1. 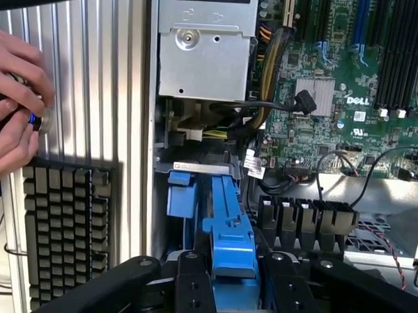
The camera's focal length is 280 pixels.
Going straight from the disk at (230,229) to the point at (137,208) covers 11 in.
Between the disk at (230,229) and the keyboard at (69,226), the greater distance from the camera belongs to the keyboard.
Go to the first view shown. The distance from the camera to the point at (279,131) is 14 in.
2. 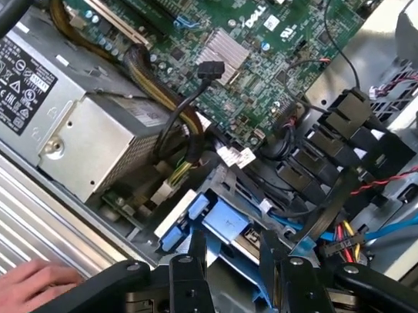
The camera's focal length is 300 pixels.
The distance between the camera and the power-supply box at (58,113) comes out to 8 in.
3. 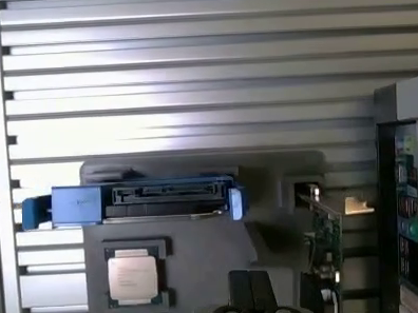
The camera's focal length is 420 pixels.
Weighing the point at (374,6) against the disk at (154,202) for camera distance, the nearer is the disk at (154,202).
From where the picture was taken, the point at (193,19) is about 15 in away.
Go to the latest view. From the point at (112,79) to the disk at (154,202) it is 8 in.
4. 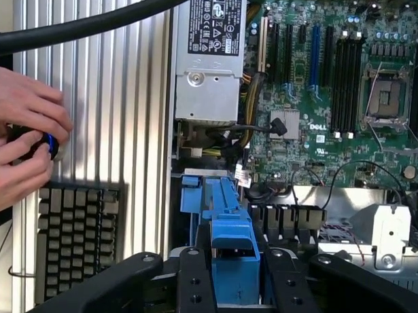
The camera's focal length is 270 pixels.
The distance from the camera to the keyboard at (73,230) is 16 in.
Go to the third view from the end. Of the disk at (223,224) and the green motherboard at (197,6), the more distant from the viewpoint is the green motherboard.
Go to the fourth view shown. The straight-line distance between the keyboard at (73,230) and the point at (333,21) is 20 in.
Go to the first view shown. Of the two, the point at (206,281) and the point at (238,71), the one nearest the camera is the point at (206,281).
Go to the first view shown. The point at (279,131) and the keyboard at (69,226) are 12 in apart.
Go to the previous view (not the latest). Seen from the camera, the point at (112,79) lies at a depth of 15 in.
